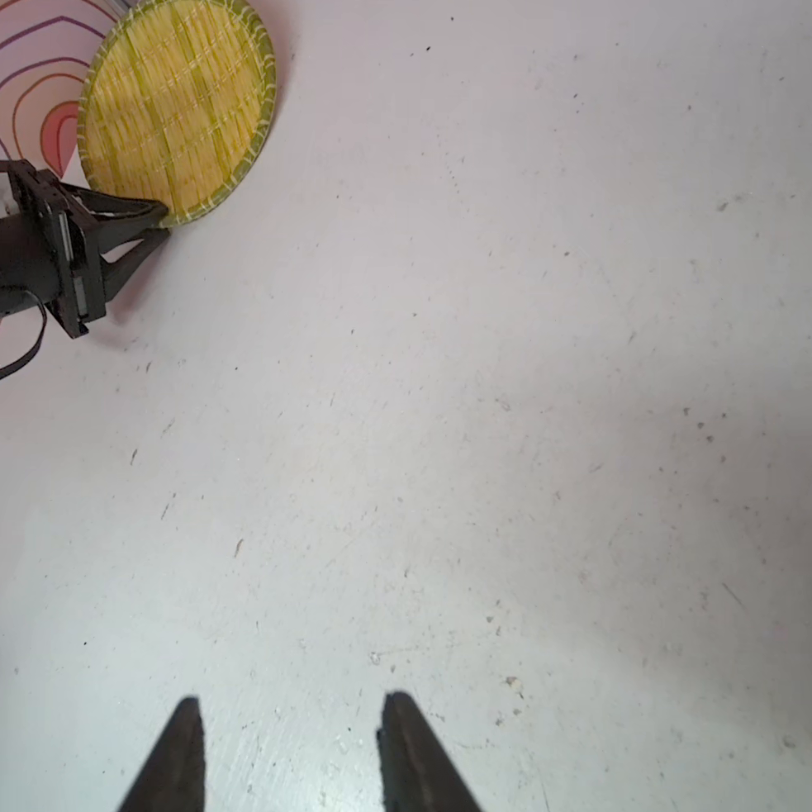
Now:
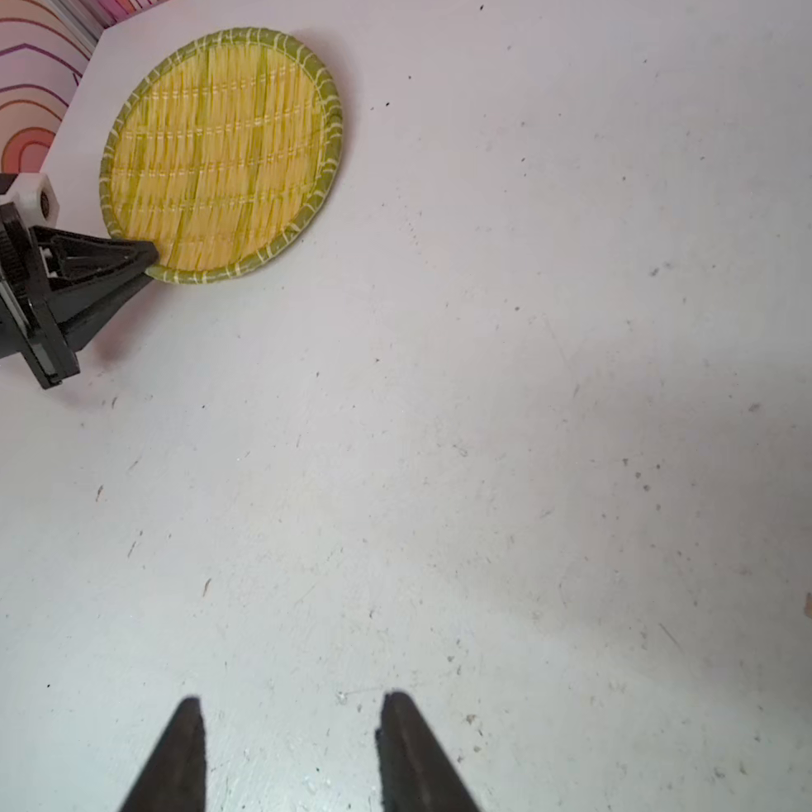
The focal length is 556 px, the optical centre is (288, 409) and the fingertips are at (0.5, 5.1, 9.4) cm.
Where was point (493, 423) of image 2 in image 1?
[539, 375]
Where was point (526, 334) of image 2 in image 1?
[576, 281]
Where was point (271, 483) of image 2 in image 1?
[303, 443]
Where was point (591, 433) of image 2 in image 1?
[648, 382]
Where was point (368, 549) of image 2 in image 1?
[404, 508]
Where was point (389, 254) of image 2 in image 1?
[426, 204]
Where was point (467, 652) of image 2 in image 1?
[508, 613]
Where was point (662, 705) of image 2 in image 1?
[723, 669]
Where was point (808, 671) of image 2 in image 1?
out of view
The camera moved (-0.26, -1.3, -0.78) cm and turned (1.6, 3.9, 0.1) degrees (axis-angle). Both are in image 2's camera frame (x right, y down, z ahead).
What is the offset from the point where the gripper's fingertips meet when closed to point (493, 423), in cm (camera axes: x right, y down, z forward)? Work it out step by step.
Match in image 1: (539, 375)
Lens distortion: small, but non-square pixels can throw off triangulation
Depth by eye ≈ 24.8 cm
Right of the camera = (x - centre x) * depth / focal length = (493 - 288) * 24.8 / 556 = 9.1 cm
Down from the camera = (y - centre y) * depth / focal length = (423 - 409) * 24.8 / 556 = 0.6 cm
From the fingertips = (right, down, depth) - fingertips = (9.1, 0.6, 24.8) - (0.5, 5.1, 9.4) = (8.6, -4.5, 15.4) cm
Would the fingertips close on that exact spot? no
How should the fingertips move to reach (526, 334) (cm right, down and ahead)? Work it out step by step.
Match in image 1: (576, 281)
Lens distortion: small
Without the rotation = (576, 281) rotated by (-1.6, -3.9, -0.1) degrees = (528, 301)
Disparity in y = 301 - 334 = -33 px
Pixels from centre = 301 - 409 = -108 px
Depth = (focal length * move down - pixels from centre * move ahead) / disparity = (556 * (-1.3) - (-108) * (-0.78)) / (-33) = (-722.8 - 84.24) / (-33) = -807.04 / (-33) = 24.5 cm
Right of the camera ≈ 10.5 cm
Down from the camera ≈ -3.1 cm
From the fingertips = (right, down, depth) - fingertips = (10.5, -3.1, 24.5) - (0.5, 5.1, 9.4) = (10.0, -8.2, 15.1) cm
Would the fingertips close on that exact spot? no
